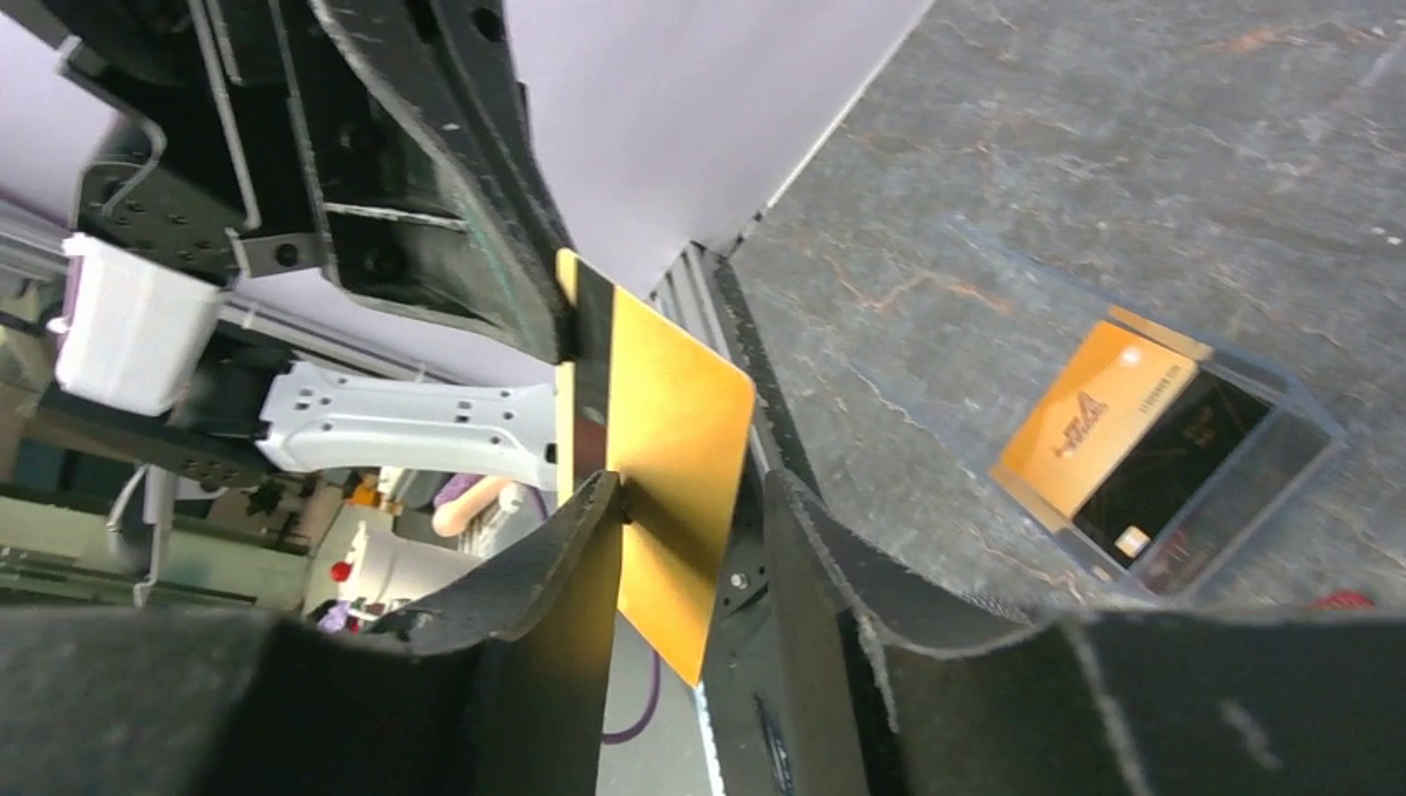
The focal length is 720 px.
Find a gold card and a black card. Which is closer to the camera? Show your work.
Gold card: at (672, 448), depth: about 13.4 cm
Black card: at (1179, 483), depth: about 29.4 cm
Compare the depths: 13.4 < 29.4
Closer to the camera: gold card
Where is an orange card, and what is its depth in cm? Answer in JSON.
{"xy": [1095, 415], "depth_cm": 33.8}
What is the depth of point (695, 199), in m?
0.740
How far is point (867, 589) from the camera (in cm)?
8.4
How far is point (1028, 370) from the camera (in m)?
0.386
